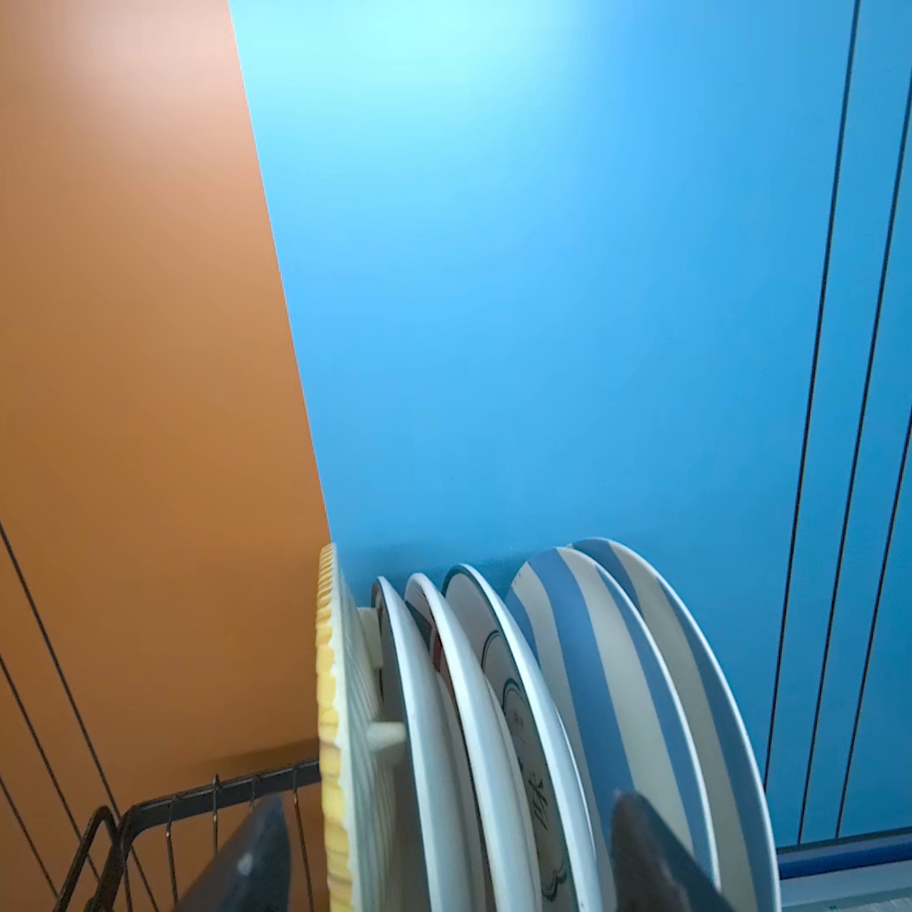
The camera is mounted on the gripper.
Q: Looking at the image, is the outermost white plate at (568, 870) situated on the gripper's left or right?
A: Right
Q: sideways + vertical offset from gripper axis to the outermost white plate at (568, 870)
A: 3.3 cm right, 7.8 cm down
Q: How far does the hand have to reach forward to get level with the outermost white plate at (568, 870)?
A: About 4.3 cm
